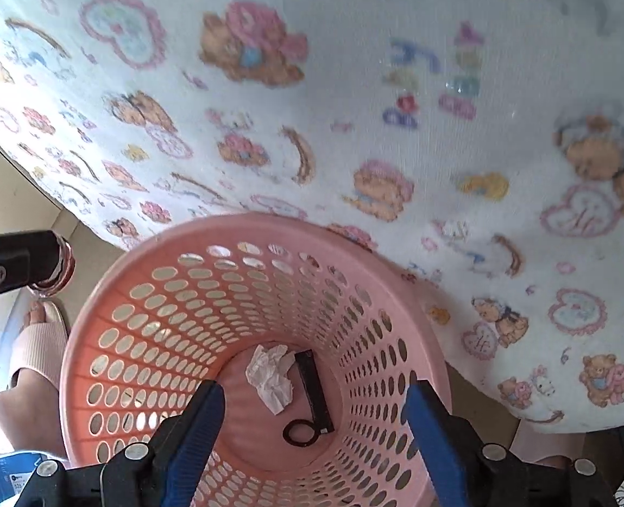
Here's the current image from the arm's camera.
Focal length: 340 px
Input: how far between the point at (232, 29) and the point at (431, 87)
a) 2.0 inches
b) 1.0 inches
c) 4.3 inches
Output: a) 2.0 inches
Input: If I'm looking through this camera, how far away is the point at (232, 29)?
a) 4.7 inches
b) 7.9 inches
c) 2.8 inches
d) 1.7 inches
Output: c) 2.8 inches
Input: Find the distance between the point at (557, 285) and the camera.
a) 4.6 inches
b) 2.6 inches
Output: a) 4.6 inches
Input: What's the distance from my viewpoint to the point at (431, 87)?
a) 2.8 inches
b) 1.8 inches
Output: a) 2.8 inches
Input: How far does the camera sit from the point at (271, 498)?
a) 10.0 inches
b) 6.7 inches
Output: a) 10.0 inches
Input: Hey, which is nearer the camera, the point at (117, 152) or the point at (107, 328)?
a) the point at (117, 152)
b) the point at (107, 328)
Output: a) the point at (117, 152)
